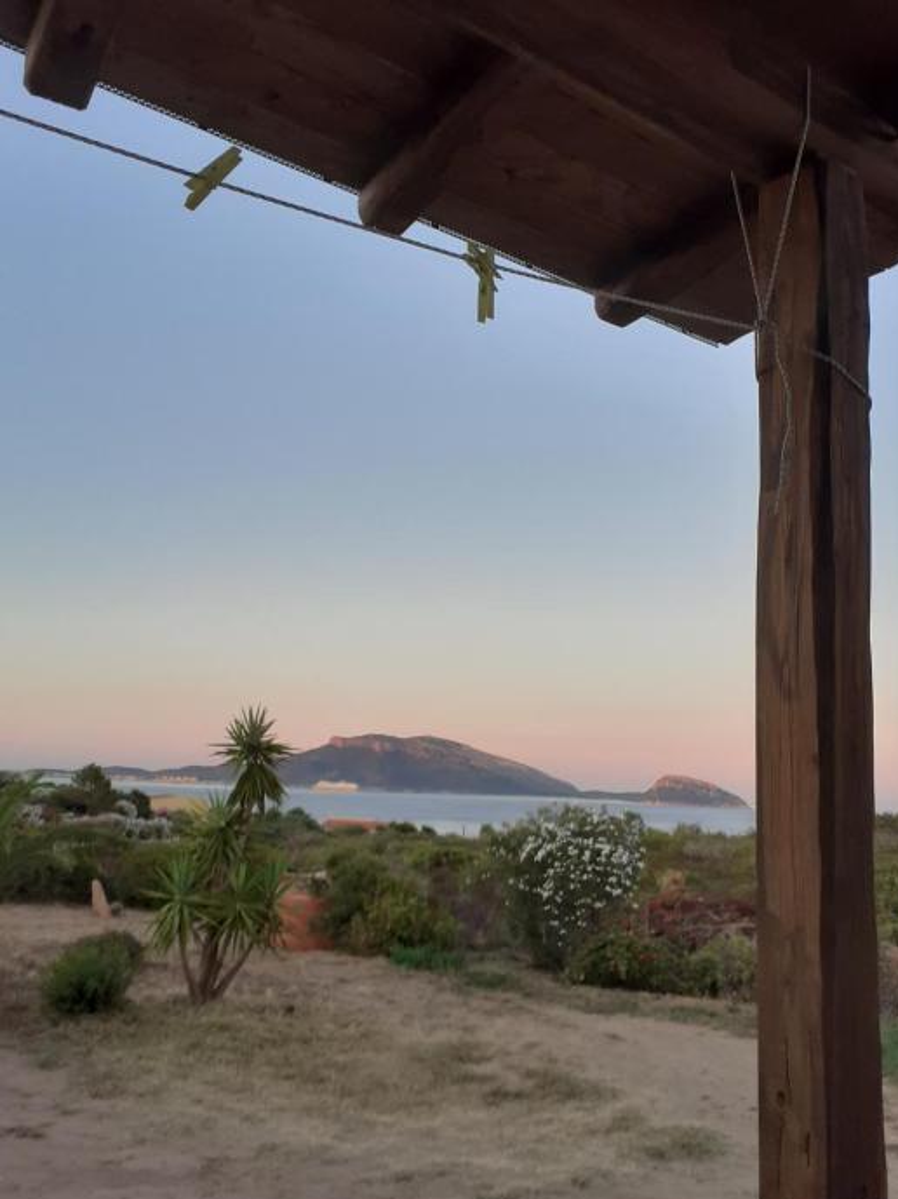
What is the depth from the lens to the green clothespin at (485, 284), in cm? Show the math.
Edge pixels: (472, 243), (489, 322)
Real span across the view ≈ 16.2 cm
Span in the image = √((489 - 472)² + (322 - 243)²) = 81 px
Focal length ≈ 980 px
Depth = focal length × real span / span in the image = 980 × 16.2 / 81 = 196.0 cm
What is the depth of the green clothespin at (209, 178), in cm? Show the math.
Edge pixels: (184, 203), (241, 150)
Real span across the view ≈ 13.9 cm
Span in the image = √((241 - 184)² + (203 - 150)²) = 78 px
Depth = focal length × real span / span in the image = 980 × 13.9 / 78 = 174.6 cm
